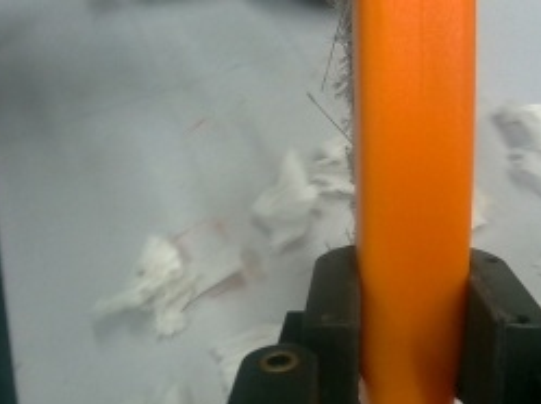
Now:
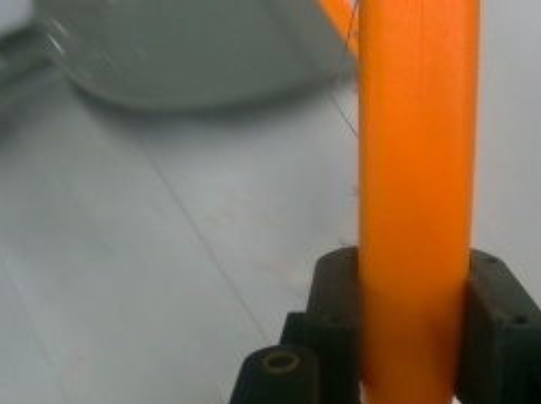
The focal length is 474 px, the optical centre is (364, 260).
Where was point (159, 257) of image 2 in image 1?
[273, 72]
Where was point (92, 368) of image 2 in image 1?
[209, 125]
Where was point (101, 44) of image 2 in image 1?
out of view
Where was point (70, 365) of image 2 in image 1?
[192, 122]
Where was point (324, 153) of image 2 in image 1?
hidden
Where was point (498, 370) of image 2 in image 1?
on the gripper
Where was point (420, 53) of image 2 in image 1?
moved
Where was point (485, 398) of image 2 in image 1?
on the gripper
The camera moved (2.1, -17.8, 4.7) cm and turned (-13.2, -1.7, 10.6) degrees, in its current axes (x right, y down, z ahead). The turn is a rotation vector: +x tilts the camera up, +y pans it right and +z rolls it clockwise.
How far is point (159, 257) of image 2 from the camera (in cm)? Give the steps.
In image 1: (273, 72)
Lens distortion: small
With the camera's turn undone = (273, 72) rotated by (13.2, 1.7, -10.6) degrees = (229, -45)
Shift in y = -45 - 257 = -302 px
Pixels from centre = -45 - 260 = -305 px
Depth = (focal length × move down - pixels from centre × move ahead) / shift = (474 × (-17.8) - (-305) × 4.7) / (-302) = (-8437.2 - (-1433.5)) / (-302) = -7003.7 / (-302) = 23.2 cm
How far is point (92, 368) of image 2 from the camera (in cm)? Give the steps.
In image 1: (209, 125)
Lens distortion: small
With the camera's turn undone = (209, 125) rotated by (13.2, 1.7, -10.6) degrees = (177, 33)
Shift in y = 33 - 368 = -335 px
Pixels from centre = 33 - 260 = -227 px
Depth = (focal length × move down - pixels from centre × move ahead) / shift = (474 × (-17.8) - (-227) × 4.7) / (-335) = (-8437.2 - (-1066.9)) / (-335) = -7370.3 / (-335) = 22.0 cm
